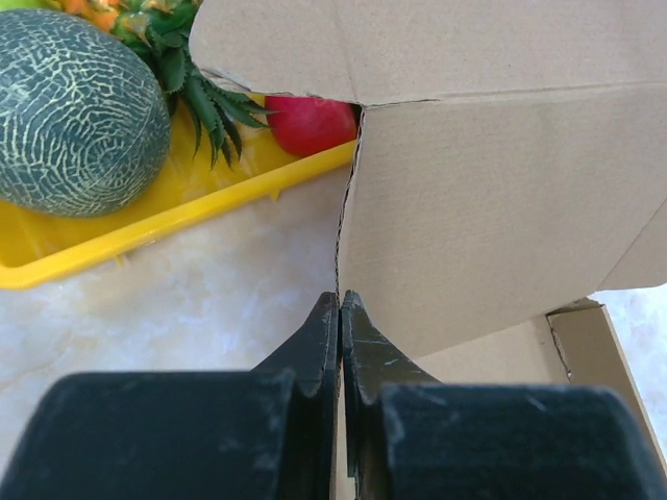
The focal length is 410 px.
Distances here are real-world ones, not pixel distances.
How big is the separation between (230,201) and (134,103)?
80mm

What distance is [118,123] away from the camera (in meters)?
0.223

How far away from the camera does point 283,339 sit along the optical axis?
32.1 cm

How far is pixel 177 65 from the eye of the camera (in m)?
0.279

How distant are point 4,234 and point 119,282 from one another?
74 mm

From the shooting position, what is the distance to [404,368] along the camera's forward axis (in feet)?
0.273

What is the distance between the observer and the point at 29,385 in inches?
10.34

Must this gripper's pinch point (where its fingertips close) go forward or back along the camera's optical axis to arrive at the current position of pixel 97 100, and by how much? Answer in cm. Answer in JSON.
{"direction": "forward", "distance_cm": 6.4}

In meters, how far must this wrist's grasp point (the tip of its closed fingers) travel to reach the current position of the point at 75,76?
0.182

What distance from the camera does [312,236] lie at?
13.85 inches

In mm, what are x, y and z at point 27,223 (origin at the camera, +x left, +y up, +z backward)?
(215, 19, -278)

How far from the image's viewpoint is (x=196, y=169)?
32.7 centimetres

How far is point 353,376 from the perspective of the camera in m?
0.075

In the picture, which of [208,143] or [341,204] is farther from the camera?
[341,204]

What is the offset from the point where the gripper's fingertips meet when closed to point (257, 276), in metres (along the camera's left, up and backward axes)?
(0.066, -0.002, -0.179)

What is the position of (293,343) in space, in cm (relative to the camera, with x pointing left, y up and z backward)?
(1.1, -2.2, -9.6)

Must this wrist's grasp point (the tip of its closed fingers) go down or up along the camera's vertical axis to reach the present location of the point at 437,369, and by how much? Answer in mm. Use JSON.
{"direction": "down", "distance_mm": 78}

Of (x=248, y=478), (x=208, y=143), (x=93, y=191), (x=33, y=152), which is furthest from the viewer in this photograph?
(x=208, y=143)

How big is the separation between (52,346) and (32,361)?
0.014 meters

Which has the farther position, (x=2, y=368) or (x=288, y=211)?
(x=288, y=211)

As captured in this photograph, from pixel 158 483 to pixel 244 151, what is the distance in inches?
13.30

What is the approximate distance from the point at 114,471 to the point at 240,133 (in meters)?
0.344

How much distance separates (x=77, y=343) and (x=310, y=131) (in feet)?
0.729

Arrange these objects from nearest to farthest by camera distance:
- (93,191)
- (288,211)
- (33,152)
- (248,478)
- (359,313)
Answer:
(248,478), (359,313), (33,152), (93,191), (288,211)

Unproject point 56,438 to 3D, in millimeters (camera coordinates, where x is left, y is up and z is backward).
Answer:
(22, -14, -31)

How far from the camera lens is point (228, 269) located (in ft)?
1.057

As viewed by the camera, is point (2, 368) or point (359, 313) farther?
point (2, 368)
